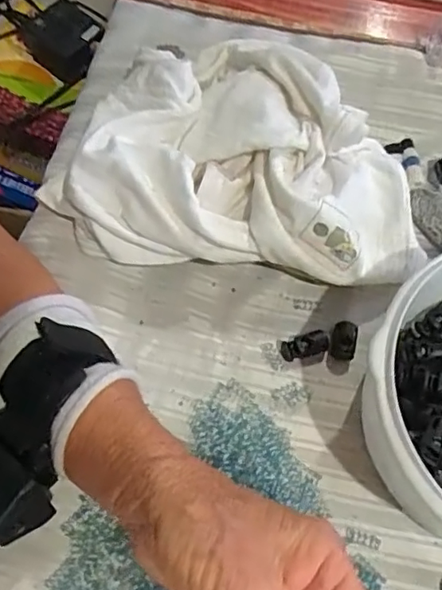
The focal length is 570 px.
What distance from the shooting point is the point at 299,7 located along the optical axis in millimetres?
496

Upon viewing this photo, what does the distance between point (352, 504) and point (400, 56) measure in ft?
1.079

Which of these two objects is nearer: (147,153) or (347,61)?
(147,153)

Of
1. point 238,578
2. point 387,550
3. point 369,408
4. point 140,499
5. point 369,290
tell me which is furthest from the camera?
point 369,290

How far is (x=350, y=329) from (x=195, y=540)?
173 mm

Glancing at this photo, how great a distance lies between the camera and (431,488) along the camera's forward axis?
246 millimetres

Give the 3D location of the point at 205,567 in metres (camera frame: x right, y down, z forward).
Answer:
(-0.006, 0.101, 0.207)

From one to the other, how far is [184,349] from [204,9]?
30.6 centimetres

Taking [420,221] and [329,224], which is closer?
[329,224]

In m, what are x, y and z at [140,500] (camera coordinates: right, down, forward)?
(-0.033, 0.084, 0.229)

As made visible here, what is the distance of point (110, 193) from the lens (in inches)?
13.11

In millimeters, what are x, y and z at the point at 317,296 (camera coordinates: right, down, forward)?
(60, 1, 363)

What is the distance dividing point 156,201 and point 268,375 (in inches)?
4.74

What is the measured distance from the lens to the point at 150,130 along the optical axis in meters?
0.357

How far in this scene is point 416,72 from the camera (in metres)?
0.440

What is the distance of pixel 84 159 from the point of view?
32.7 centimetres

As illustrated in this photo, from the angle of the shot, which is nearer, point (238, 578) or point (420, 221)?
point (238, 578)

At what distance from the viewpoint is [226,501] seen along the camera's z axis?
0.222 metres

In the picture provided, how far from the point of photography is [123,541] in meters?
0.293

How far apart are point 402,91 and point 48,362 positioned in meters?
0.326

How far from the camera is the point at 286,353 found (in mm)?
342

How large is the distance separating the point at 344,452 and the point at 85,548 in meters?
0.151

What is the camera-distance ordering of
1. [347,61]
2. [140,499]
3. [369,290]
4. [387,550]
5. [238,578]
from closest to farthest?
1. [238,578]
2. [140,499]
3. [387,550]
4. [369,290]
5. [347,61]
